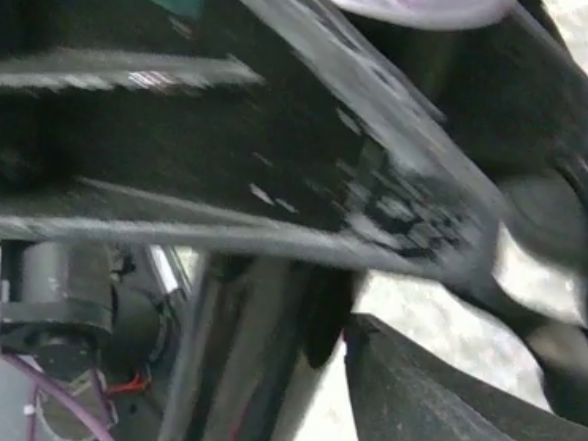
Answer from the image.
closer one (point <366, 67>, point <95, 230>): point <366, 67>
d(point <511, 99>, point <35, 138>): 0.077 m
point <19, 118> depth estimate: 0.105 m
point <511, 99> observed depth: 0.116 m
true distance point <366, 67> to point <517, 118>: 0.046 m
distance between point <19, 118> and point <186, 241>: 0.034 m
